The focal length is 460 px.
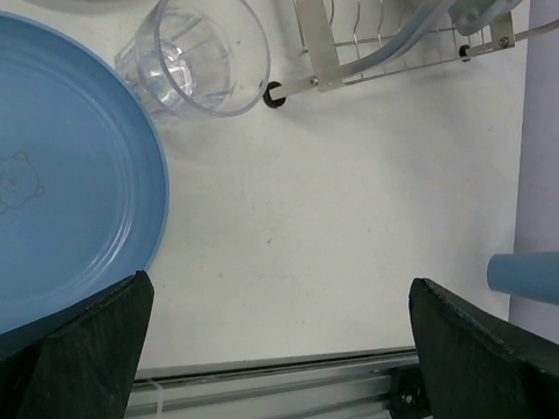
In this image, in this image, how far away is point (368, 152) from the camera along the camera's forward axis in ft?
1.705

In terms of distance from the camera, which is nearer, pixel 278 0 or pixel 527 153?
pixel 278 0

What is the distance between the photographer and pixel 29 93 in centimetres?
29.6

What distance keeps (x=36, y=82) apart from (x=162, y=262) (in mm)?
151

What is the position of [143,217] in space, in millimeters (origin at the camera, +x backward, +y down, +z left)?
(-335, 6, 99)

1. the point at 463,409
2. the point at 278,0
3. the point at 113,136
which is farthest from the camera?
the point at 278,0

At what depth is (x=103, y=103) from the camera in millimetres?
322

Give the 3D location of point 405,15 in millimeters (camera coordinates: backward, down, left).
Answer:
(-564, -239, -156)

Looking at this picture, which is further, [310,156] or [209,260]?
[310,156]

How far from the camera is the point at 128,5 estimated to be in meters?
0.346

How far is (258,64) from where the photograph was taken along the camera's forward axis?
0.321 meters

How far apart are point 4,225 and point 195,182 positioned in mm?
141

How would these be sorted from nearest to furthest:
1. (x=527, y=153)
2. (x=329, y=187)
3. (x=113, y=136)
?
(x=113, y=136) < (x=329, y=187) < (x=527, y=153)

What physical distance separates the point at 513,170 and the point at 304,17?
556mm

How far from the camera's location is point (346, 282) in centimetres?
49.4

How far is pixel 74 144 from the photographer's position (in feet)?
1.029

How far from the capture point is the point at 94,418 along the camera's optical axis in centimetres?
10.8

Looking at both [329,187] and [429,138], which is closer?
[329,187]

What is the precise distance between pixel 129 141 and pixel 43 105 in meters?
0.058

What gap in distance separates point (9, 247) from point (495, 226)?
2.233 ft

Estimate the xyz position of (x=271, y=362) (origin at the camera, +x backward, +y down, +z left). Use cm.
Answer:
(-43.5, 14.9, 0.7)

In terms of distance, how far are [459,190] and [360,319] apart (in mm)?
270

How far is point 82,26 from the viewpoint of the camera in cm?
32.5
